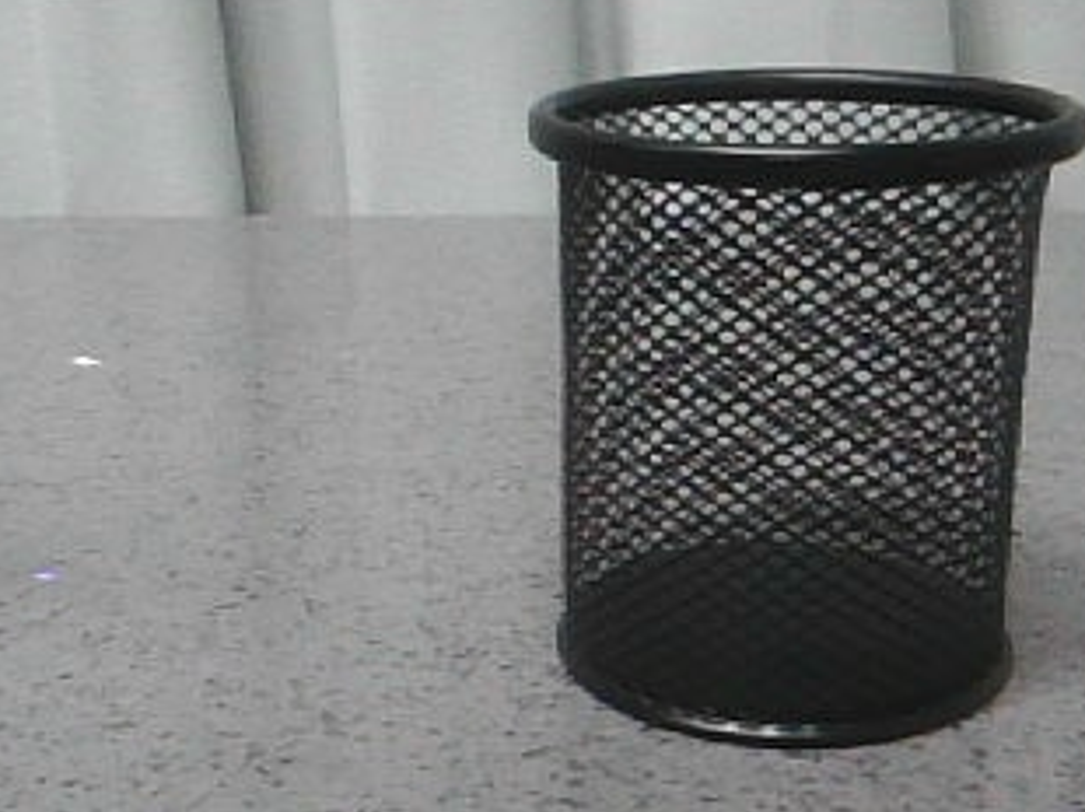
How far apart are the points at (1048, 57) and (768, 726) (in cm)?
50.5
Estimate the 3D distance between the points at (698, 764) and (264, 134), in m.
0.504
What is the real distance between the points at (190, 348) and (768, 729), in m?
0.464
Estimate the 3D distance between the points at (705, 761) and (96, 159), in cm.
47.7
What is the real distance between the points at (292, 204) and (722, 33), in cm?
19.2
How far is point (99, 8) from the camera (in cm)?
63.8
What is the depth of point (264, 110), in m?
0.704
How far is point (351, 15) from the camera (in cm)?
64.6
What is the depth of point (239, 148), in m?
0.702
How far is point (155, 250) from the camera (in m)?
0.675
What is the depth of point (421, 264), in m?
0.681
